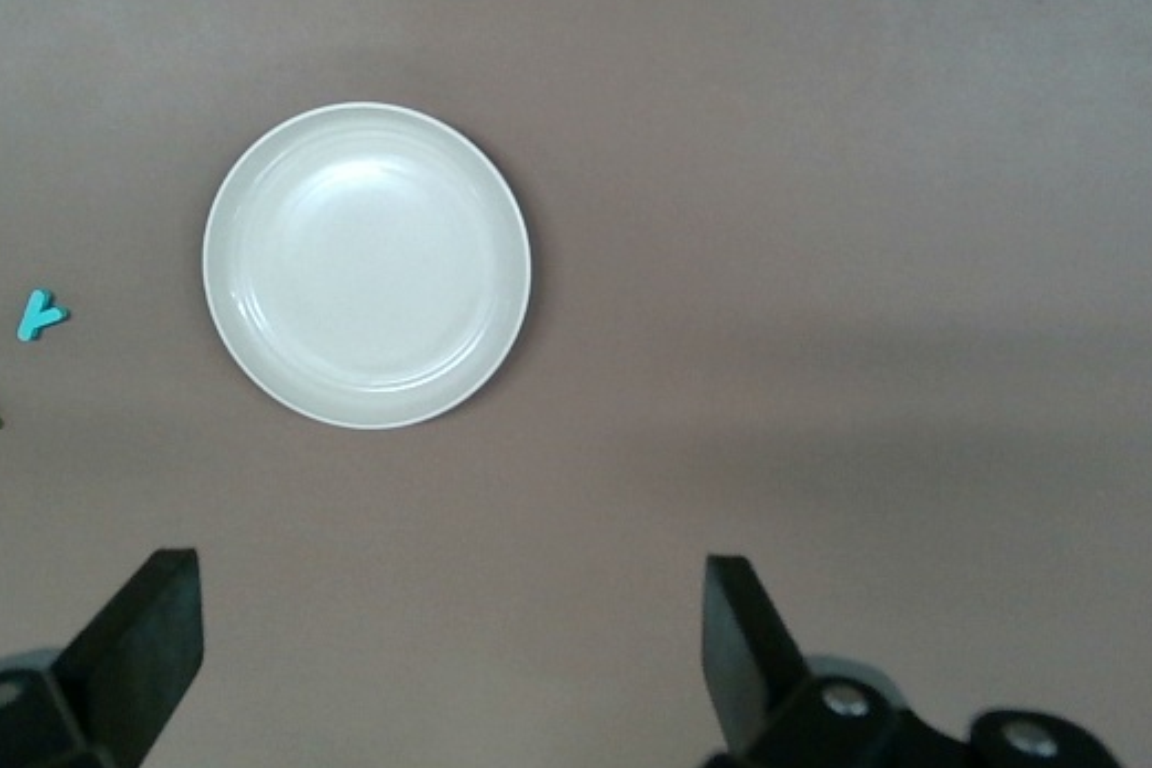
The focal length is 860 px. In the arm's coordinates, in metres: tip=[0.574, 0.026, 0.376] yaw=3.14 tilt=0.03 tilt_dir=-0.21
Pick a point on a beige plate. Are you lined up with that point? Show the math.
Beige plate: pixel (368, 264)
Going straight down, the gripper lands at: (509, 296)
Gap right in the image ≈ -0.088 m
Gap up in the image ≈ 0.019 m
Image right, in the arm's axes = (cos(yaw), sin(yaw)) = (cos(3.14), sin(3.14)) = (-1.000, 0.002)
Image up, in the arm's axes = (-sin(yaw), cos(yaw)) = (-0.002, -1.000)
Move = gap right × image right + gap up × image up = -0.088 × (-1.000, 0.002) + 0.019 × (-0.002, -1.000) = (0.088, -0.019) m
Goal = tip + move = (0.574, 0.026) + (0.088, -0.019) = (0.662, 0.007) m
Distance to move = √(0.088² + (-0.019)²) = 0.090 m
Lined up (within 0.02 m)? 0.090 ≥ 0.02, so no
